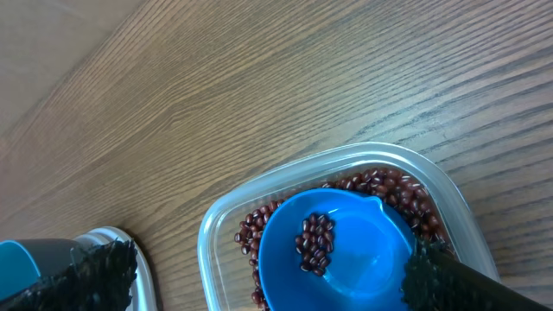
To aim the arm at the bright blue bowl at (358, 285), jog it 53 mm to the right and 79 mm down.
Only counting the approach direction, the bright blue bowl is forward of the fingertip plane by 56 mm.
